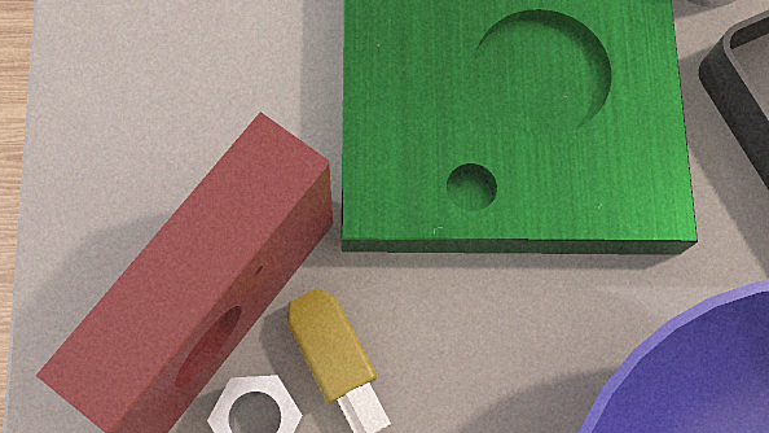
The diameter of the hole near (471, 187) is 1.7 cm.
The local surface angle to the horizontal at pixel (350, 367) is 0°.
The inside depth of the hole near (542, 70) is 0.6 cm.
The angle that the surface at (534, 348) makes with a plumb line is 90°.
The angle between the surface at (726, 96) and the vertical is 0°.
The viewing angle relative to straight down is 18°.
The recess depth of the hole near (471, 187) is 1.0 cm.
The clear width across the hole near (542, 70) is 4.8 cm.
